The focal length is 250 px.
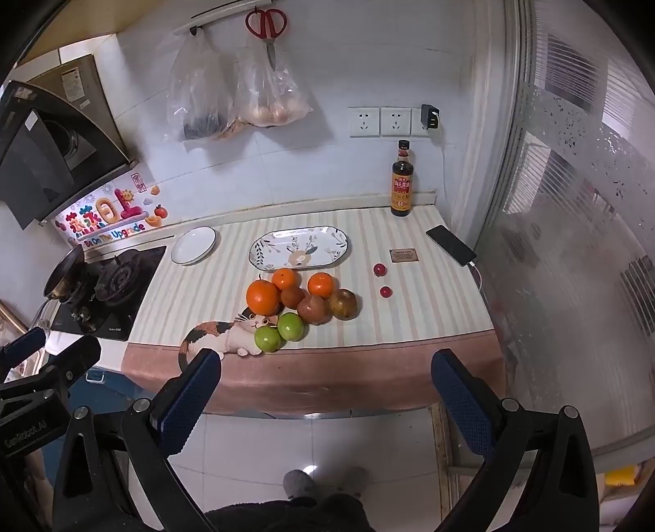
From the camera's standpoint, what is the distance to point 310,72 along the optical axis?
0.479 meters

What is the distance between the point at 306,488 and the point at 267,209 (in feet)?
3.815

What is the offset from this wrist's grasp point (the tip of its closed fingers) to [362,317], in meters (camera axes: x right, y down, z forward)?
(0.083, 0.051, 0.434)

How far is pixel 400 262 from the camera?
65.4cm

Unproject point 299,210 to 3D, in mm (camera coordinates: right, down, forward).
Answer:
(-89, -225, 824)

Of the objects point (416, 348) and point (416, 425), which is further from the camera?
point (416, 425)

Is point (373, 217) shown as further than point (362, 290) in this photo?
Yes

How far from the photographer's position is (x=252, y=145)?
0.640 meters

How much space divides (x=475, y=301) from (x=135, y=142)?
1102mm

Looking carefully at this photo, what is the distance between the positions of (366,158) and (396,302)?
1.410 ft

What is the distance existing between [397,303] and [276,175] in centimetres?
51.7

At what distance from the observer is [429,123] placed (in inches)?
21.15

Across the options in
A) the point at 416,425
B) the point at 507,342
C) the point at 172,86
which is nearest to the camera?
the point at 172,86

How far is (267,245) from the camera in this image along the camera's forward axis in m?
0.738

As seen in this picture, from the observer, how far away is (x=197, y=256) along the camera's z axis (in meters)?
0.755

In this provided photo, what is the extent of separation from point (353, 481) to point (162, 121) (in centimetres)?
151.5

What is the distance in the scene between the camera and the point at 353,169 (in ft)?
2.361

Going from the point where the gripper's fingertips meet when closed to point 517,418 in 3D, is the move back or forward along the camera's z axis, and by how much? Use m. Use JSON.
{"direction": "back", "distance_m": 0.071}

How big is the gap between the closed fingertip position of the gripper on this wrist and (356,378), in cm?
38.7

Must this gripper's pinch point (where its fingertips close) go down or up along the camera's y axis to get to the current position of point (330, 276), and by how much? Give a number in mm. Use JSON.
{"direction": "up", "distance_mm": 40}

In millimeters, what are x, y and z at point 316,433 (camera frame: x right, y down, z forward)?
(-43, 744, 1054)

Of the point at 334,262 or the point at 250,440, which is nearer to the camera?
the point at 334,262

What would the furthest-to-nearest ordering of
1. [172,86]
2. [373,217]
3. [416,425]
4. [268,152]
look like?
[416,425], [373,217], [268,152], [172,86]

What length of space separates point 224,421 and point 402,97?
5.096ft

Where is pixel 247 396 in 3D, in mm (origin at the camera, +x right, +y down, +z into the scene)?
(-179, 272, 522)

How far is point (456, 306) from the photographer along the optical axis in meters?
0.549

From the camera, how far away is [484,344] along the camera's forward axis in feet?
1.560
